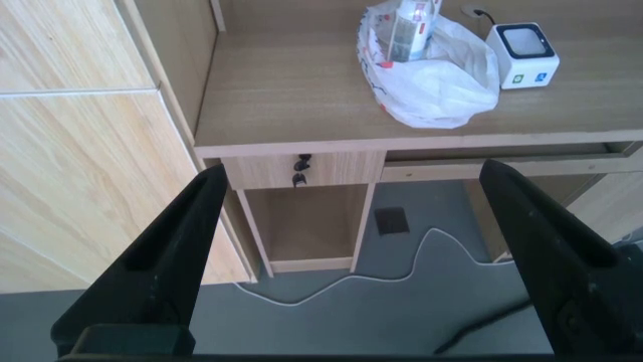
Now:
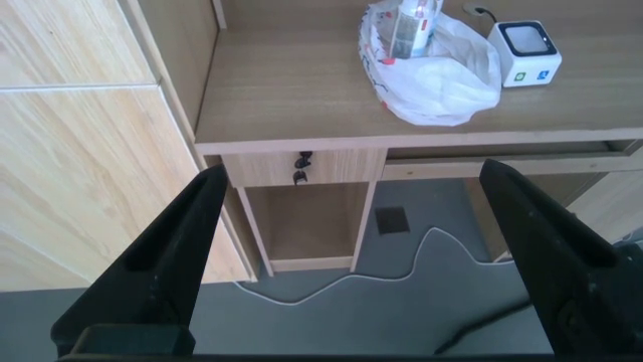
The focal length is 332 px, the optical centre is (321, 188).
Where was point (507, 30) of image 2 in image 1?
[505, 32]
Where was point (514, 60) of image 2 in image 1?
[512, 63]
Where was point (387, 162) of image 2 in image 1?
[386, 164]
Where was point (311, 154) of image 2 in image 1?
[310, 156]
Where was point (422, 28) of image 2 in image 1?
[420, 32]
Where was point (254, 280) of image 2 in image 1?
[254, 280]
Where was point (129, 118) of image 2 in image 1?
[128, 122]
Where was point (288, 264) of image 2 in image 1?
[288, 265]
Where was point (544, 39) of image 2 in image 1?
[541, 41]
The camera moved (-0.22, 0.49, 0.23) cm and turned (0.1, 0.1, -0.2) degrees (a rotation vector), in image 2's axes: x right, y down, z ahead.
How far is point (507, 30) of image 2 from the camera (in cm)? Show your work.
Same point in image 1: (505, 32)
Lens distortion: small
Corrected for the turn = (505, 32) rotated by (-0.1, -0.1, 0.2) degrees = (505, 33)
Parallax in y = 33 − 30 = 3 px, too small to triangulate
Depth ≈ 58.0 cm
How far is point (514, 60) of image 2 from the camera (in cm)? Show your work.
Same point in image 1: (512, 63)
Lens distortion: small
Corrected for the turn = (512, 63) rotated by (-0.1, -0.1, 0.2) degrees = (512, 64)
Parallax in y = 64 − 60 = 4 px, too small to triangulate
Depth ≈ 54.8 cm
